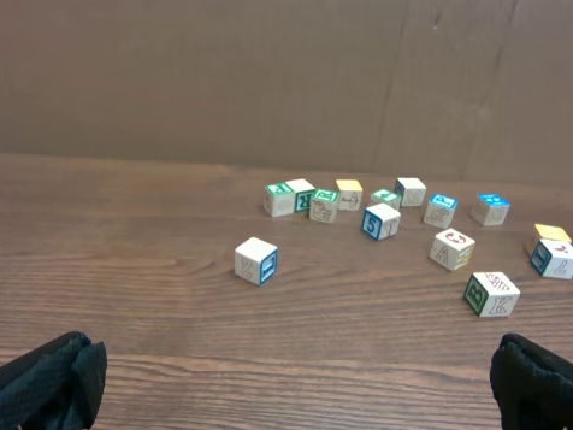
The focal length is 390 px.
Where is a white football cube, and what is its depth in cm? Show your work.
Position in the image: (556, 259)
Edges: (554, 278), (558, 242)
Span in pixels = √((558 - 554)² + (278 - 242)²) = 36 px
Real span ≈ 3.8 cm
Depth = focal length × real span / span in pixels = 390 × 3.8 / 36 = 41.2 cm
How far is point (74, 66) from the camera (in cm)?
56.3
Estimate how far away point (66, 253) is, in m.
0.397
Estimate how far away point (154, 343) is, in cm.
30.5
